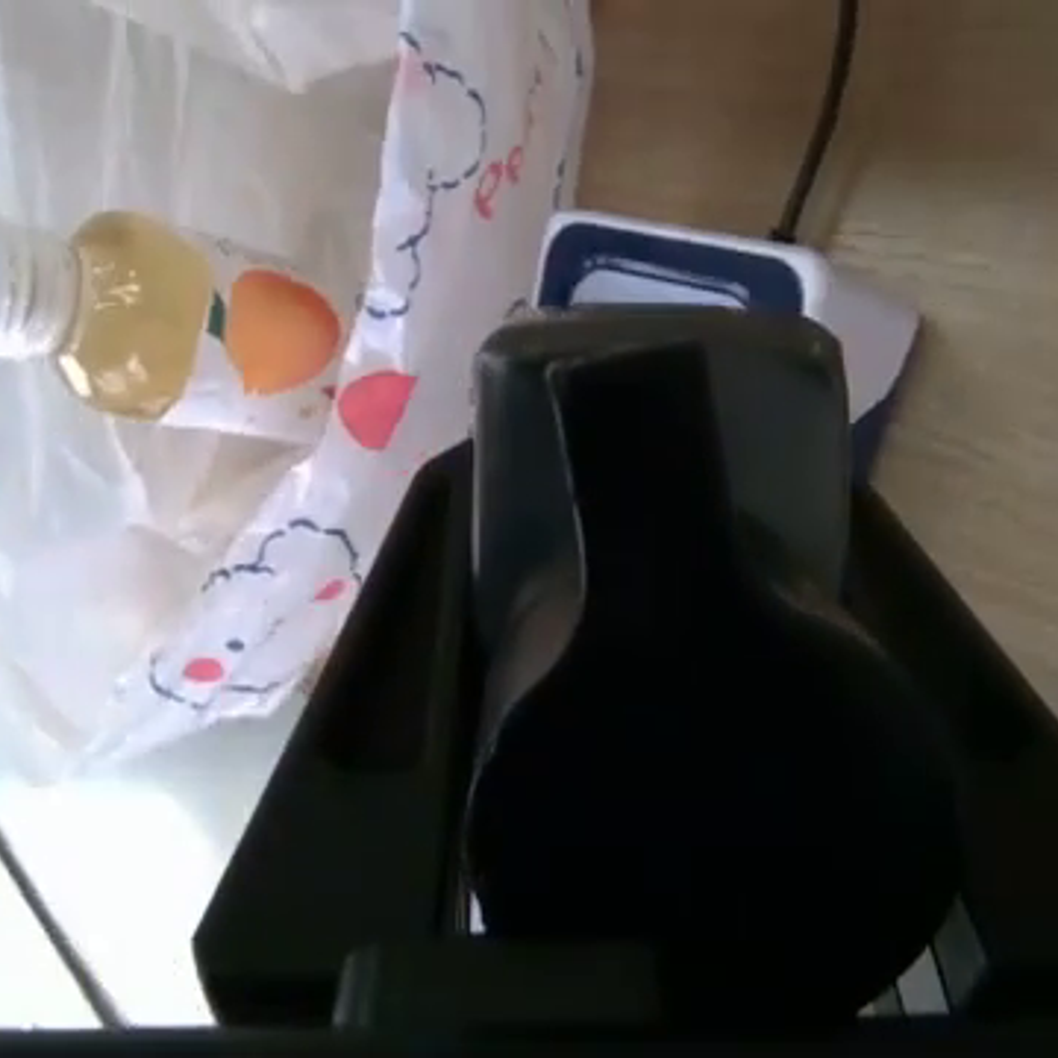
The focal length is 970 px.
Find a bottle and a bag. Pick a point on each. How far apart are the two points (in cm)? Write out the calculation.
Bottle: at (180, 324), depth ≈ 29.3 cm
Bag: at (142, 556), depth ≈ 39.5 cm
Offset in the image plane ≈ 9.3 cm
Depth offset = 39.5 - 29.3 = 10.2 cm
Straight-line distance = √(offset in the image plane² + depth offset²) = √(9.3² + 10.2²) = 13.8 cm
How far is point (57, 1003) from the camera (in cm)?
204.8
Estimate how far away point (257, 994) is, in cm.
6.6
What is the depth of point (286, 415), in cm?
33.1
